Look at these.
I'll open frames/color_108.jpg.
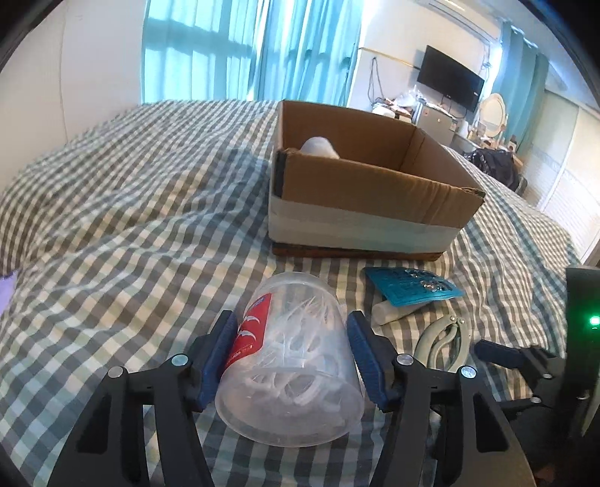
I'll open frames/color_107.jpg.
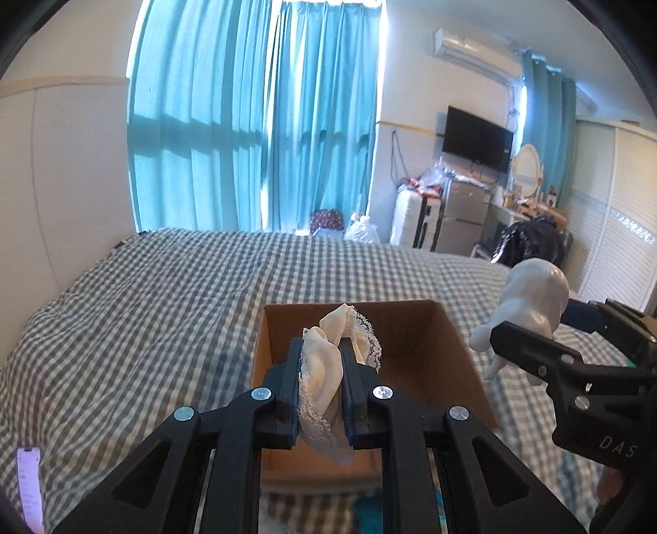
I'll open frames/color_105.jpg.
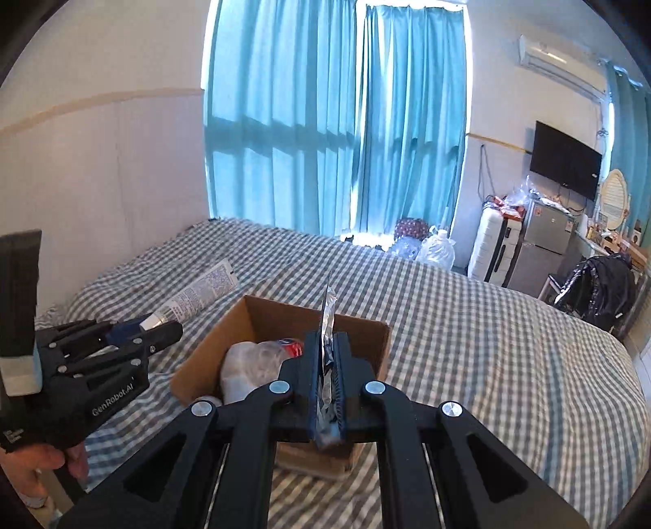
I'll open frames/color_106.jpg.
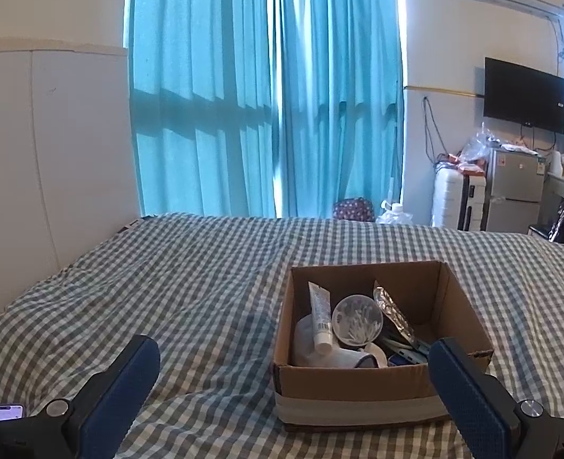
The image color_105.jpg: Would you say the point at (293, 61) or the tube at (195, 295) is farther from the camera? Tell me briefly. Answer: That's the point at (293, 61).
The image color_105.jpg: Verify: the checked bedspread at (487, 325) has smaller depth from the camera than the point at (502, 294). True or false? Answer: True
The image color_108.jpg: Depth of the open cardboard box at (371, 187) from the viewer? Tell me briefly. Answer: The open cardboard box at (371, 187) sits about 16.7 centimetres away.
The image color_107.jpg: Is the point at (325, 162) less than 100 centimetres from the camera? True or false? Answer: False
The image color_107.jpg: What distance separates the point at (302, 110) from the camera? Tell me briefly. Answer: Approximately 183.0 centimetres.
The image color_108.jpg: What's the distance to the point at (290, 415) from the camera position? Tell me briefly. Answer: 7.5 centimetres, roughly.
